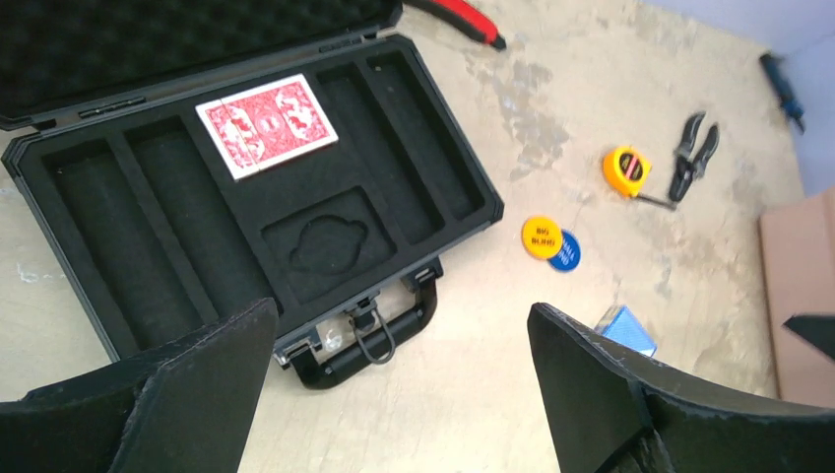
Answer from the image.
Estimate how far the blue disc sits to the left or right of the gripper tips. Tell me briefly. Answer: It comes to 6.6 inches to the right.
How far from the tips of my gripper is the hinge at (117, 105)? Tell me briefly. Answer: The gap is 11.6 inches.
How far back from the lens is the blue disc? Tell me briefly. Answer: Maybe 19.2 inches.
